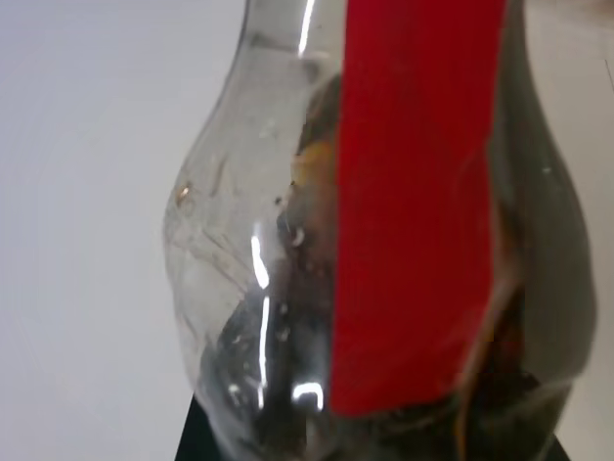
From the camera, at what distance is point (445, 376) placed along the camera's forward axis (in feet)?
0.21

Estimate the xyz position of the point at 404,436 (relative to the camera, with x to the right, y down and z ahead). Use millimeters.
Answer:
(15, 31, 58)

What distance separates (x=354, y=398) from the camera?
0.212ft

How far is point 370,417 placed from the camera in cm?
6.1

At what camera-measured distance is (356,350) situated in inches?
3.16

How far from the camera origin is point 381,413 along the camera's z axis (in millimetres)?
61

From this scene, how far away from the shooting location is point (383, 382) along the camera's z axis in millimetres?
67

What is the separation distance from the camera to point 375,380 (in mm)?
67

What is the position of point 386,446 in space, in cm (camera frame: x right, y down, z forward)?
(1.2, 3.3, 5.8)

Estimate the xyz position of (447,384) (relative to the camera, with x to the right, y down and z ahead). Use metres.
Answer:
(0.023, 0.026, 0.063)

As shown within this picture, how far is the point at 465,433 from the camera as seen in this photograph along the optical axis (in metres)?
0.06

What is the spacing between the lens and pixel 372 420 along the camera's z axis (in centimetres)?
6.1
